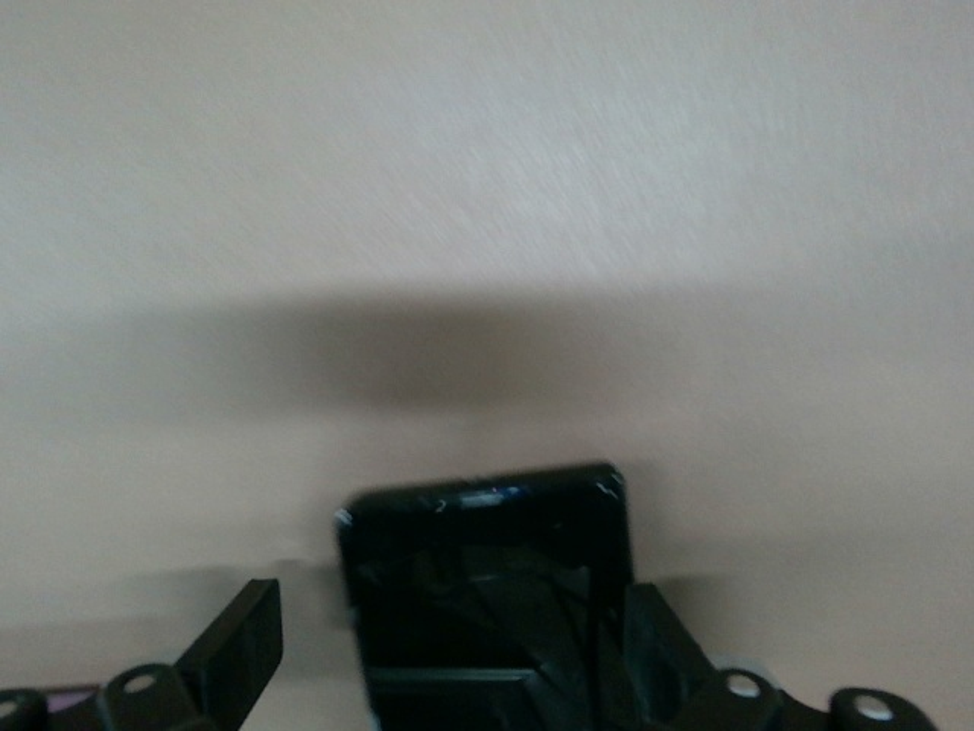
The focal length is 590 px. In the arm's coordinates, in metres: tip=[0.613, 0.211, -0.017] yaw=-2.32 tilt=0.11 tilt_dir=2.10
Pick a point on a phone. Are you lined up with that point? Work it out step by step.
Phone: pixel (487, 579)
Spot straight below the gripper: (454, 595)
Gap right in the picture ≈ 0.010 m
Gap up in the picture ≈ 0.015 m
Picture right, in the arm's axes = (cos(yaw), sin(yaw)) = (cos(-2.32), sin(-2.32)) = (-0.681, -0.732)
Picture up, in the arm's axes = (-sin(yaw), cos(yaw)) = (0.732, -0.681)
Move = gap right × picture right + gap up × picture up = 0.010 × (-0.681, -0.732) + 0.015 × (0.732, -0.681) = (0.004, -0.018) m
New position = tip + move = (0.613, 0.211) + (0.004, -0.018) = (0.617, 0.193) m
Length of the move = √(0.004² + (-0.018)²) = 0.018 m
Lined up (within 0.02 m)? 0.018 < 0.02, so yes
